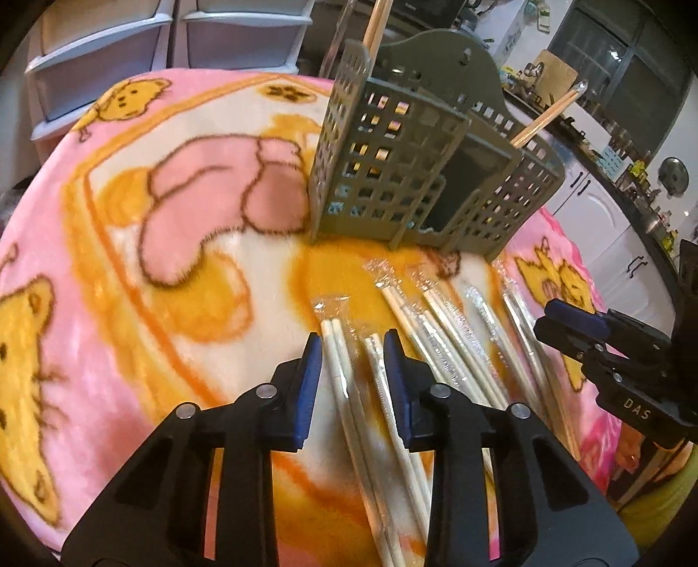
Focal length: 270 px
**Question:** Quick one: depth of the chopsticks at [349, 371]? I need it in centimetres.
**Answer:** Roughly 13.2 centimetres.

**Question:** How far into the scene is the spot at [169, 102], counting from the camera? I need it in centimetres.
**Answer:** Roughly 23.8 centimetres.

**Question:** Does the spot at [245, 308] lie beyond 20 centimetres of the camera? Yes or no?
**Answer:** No.

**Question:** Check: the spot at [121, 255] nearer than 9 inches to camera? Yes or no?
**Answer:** Yes.

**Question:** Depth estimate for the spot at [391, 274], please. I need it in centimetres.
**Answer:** Roughly 18.0 centimetres.

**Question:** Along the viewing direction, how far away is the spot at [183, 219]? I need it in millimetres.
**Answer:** Roughly 152 millimetres.

